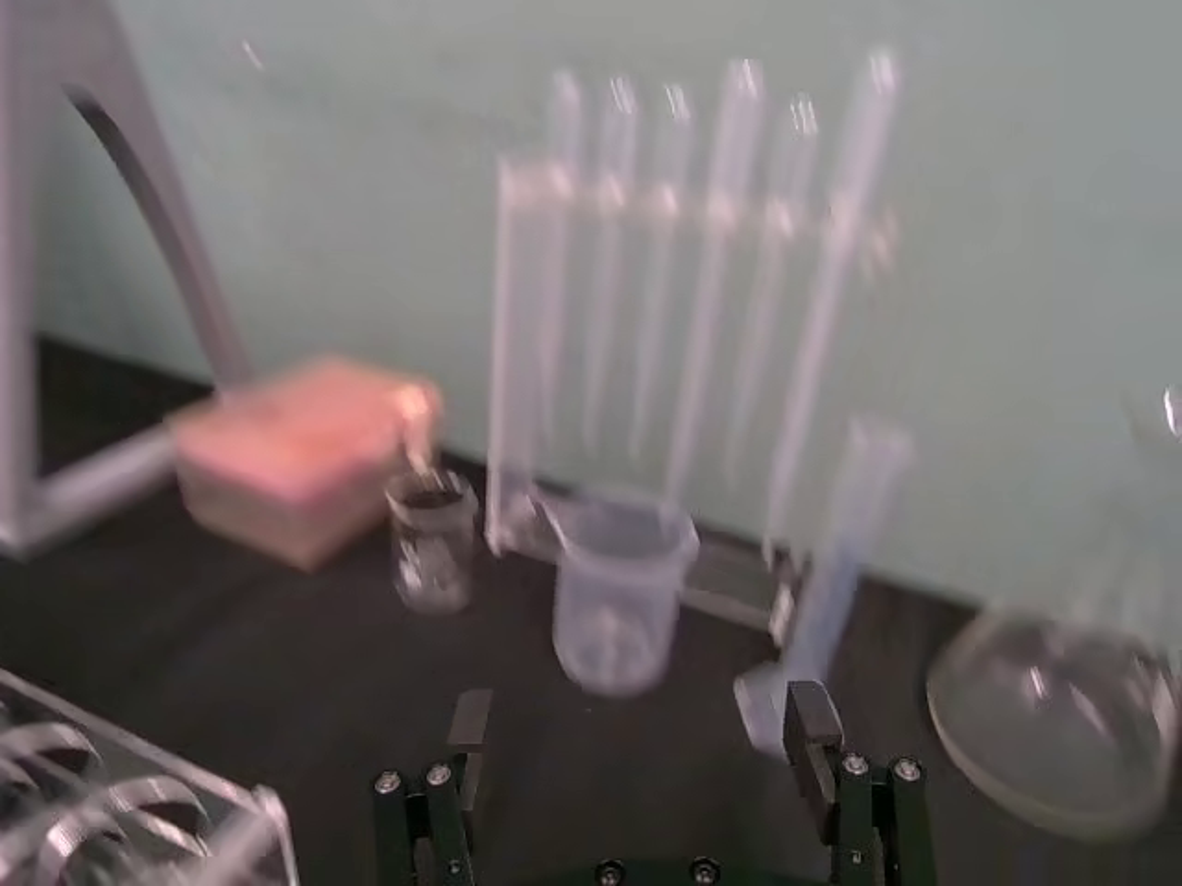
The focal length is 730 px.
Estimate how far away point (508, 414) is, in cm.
34.6
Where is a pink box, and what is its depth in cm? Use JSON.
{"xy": [285, 462], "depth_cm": 33.5}
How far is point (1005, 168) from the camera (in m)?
0.492
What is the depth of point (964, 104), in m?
0.485
